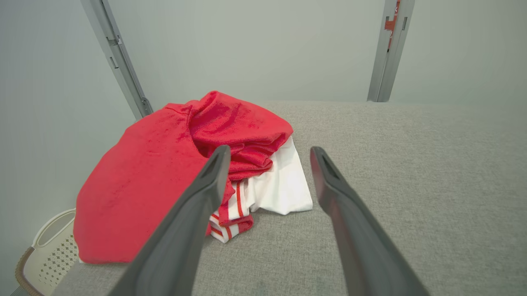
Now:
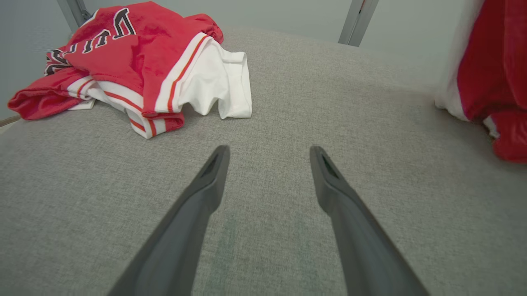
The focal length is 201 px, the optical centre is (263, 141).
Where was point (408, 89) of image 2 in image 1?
[464, 151]
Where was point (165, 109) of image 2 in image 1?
[237, 215]
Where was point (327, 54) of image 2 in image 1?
[367, 122]
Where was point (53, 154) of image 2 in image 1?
hidden
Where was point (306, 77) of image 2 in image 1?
[354, 154]
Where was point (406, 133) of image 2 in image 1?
[477, 209]
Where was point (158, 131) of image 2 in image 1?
[233, 235]
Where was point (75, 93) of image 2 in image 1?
hidden
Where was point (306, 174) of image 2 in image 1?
hidden
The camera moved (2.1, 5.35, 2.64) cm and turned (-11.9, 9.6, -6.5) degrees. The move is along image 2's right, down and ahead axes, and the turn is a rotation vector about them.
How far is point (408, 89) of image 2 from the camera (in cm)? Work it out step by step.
Match in image 1: (464, 151)
Lens distortion: too large to triangulate
Depth ≈ 26.8 cm
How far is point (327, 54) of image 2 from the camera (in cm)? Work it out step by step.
Match in image 1: (367, 122)
Lens distortion: small
With the camera's turn undone = (367, 122) rotated by (11.9, -9.6, 6.5) degrees = (334, 91)
Parallax in y = 91 - 54 = 37 px
Pixels from centre = 91 - 141 = -50 px
Depth = (focal length · move down - pixels from centre · move ahead) / parallax = (201 · 5.35 - (-50) · 2.64) / 37 = (1075.35 - (-132)) / 37 = 1207.35 / 37 = 32.6 cm
